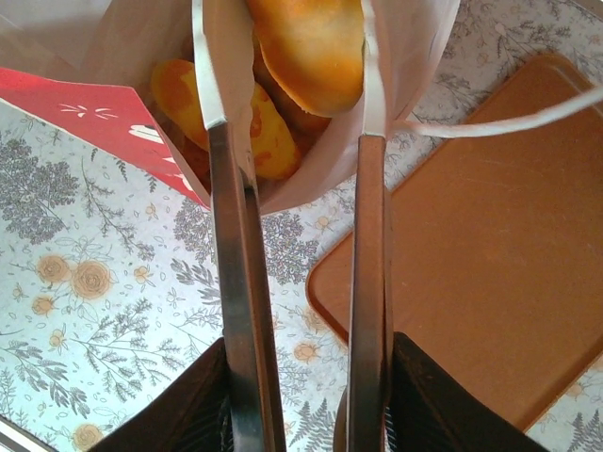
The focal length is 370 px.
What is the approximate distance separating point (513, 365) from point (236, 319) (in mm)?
398

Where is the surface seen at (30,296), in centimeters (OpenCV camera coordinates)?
(-28.1, 6.9, 37.4)

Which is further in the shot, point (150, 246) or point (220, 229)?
point (150, 246)

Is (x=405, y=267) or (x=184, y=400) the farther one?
(x=405, y=267)

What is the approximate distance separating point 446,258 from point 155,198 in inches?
12.16

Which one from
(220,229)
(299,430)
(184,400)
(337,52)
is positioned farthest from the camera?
(299,430)

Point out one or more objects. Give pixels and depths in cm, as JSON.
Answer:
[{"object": "brown board", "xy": [490, 235], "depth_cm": 38.4}]

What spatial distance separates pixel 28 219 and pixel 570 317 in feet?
1.890

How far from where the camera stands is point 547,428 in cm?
37.9

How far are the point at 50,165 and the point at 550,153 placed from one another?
0.532m

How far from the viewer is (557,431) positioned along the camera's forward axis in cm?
37.9

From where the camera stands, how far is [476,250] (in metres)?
0.382

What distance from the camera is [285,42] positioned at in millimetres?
122

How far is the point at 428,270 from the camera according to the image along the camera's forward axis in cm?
38.0

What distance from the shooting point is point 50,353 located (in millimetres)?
371

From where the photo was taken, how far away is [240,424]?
7.5cm

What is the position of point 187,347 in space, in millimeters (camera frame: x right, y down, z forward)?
(-119, 120, 375)

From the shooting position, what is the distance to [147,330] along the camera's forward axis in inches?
14.76
